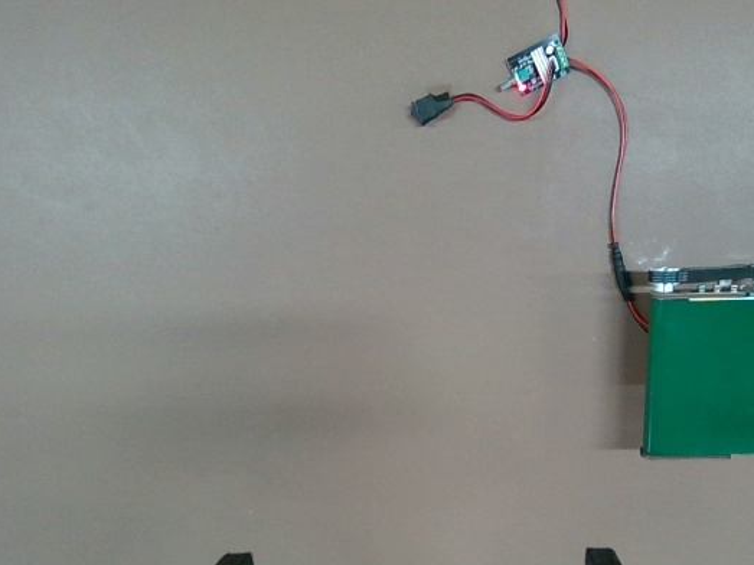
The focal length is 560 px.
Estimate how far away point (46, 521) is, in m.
0.638
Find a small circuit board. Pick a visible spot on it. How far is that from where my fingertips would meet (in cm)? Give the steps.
Where the fingertips would meet: pixel (423, 563), depth ~ 16.4 cm
Small circuit board: pixel (542, 58), depth ~ 50.4 cm
Ahead = object depth - fingertip depth = 50.4 - 16.4 = 34.0 cm
Right of the fingertips ~ 8.7 cm
Down from the fingertips ~ -32.9 cm
Total distance = sqrt(ahead**2 + right**2 + down**2) = sqrt(34.0**2 + 8.7**2 + (-32.9)**2) = 48.1 cm
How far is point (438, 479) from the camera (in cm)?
61.4
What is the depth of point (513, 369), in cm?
58.3
